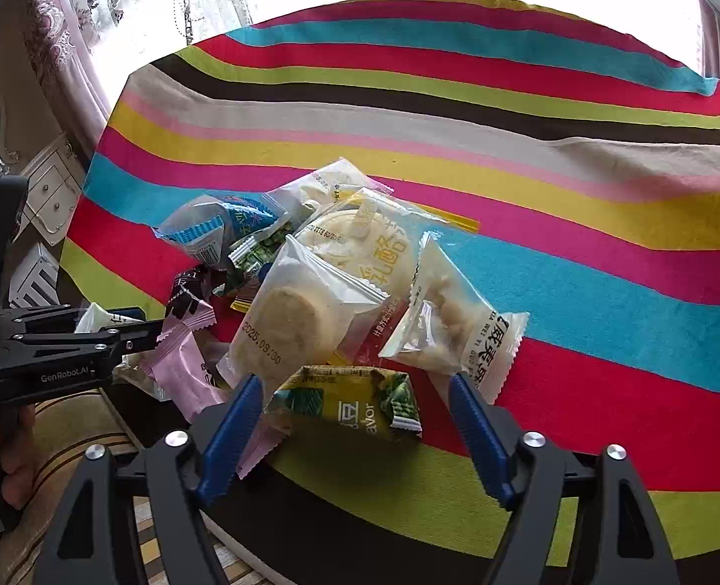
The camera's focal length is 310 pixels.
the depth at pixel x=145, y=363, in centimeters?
I'd say 13.2 centimeters.
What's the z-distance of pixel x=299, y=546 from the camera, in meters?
About 0.099 meters from the camera.
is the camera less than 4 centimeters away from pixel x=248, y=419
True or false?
false
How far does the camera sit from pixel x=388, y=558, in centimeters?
9.2 centimeters.
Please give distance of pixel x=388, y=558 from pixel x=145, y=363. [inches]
Close to 6.0 inches.
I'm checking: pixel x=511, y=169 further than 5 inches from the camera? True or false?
true
